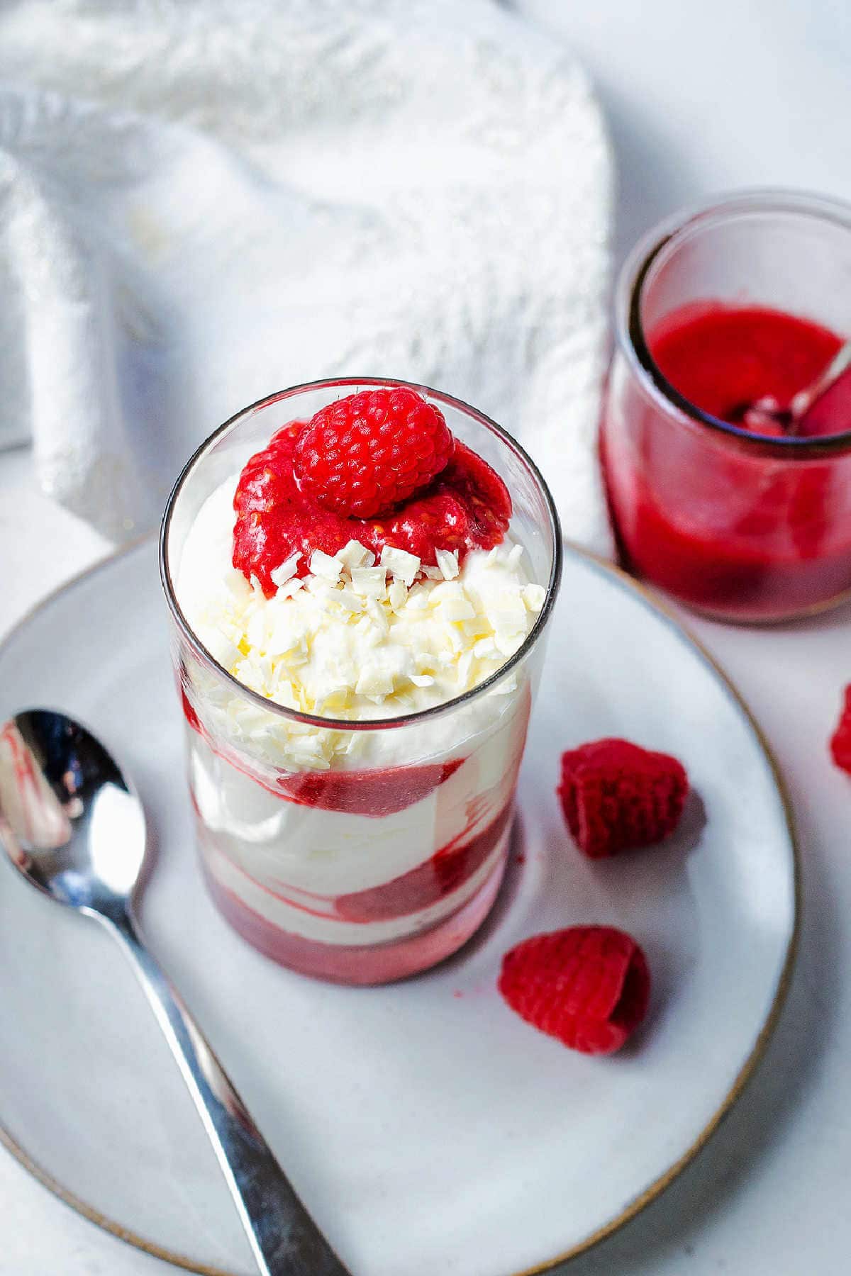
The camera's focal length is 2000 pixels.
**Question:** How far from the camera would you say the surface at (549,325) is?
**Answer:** Approximately 46.1 cm

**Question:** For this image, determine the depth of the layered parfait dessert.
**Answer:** Approximately 30.7 cm

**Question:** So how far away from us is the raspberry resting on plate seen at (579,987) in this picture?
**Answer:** Approximately 36.9 cm

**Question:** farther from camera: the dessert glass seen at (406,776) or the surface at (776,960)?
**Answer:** The surface at (776,960)

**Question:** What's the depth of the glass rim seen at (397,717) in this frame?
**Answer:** Approximately 29.9 cm

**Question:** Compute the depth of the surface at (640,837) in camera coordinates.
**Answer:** Approximately 39.5 cm

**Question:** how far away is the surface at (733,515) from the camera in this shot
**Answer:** Approximately 42.9 cm

